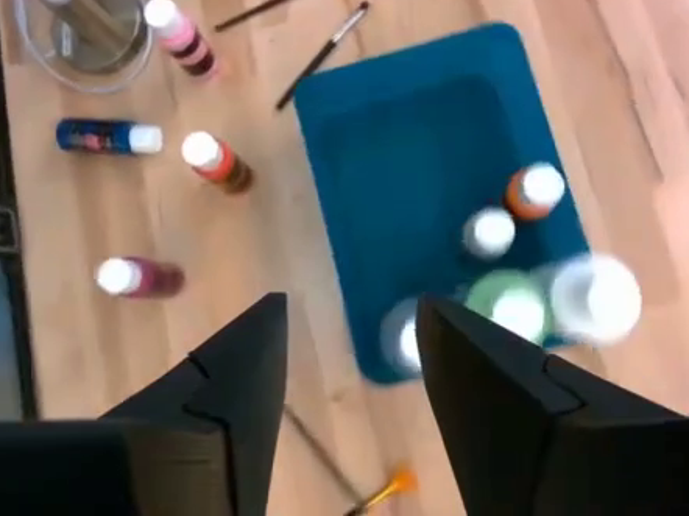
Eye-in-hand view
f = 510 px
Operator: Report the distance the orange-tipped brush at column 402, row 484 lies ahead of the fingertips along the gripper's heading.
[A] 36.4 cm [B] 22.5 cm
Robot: [B] 22.5 cm
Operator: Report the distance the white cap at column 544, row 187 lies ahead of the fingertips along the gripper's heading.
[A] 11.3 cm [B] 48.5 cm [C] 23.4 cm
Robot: [C] 23.4 cm
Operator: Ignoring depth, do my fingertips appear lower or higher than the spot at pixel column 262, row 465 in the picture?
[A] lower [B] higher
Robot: [B] higher
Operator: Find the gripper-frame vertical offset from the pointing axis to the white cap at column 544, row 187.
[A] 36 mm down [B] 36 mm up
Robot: [A] 36 mm down
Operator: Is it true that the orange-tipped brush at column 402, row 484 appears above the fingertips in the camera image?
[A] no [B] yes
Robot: [A] no
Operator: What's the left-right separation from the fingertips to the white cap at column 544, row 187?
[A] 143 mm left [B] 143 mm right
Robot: [B] 143 mm right
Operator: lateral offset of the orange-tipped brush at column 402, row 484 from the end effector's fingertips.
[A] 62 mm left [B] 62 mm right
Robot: [B] 62 mm right
